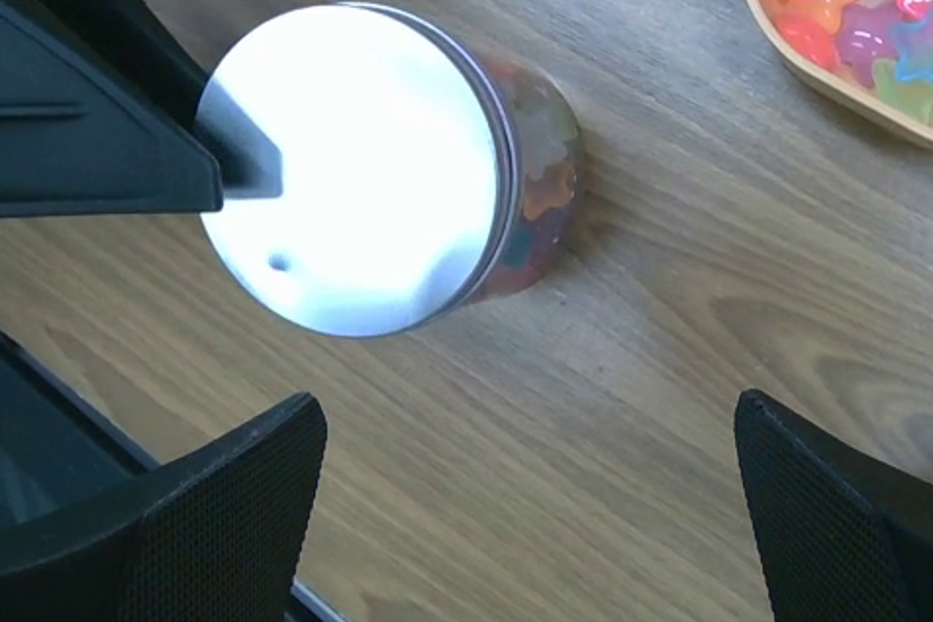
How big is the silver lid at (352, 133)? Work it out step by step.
Actual size ≈ 7.8 cm
Edges: (341, 4), (370, 336)
Size in the image = √((370 - 341)² + (336 - 4)²) = 333 px
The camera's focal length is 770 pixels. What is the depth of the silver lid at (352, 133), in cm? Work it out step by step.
Distance from the camera = focal length × actual size / size in the image = 770 × 7.8 / 333 = 18.0 cm
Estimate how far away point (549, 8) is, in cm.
24.3
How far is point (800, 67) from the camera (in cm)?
18.0
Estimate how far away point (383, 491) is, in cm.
28.9
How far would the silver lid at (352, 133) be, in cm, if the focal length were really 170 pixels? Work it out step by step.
Distance from the camera = focal length × actual size / size in the image = 170 × 7.8 / 333 = 4.0 cm
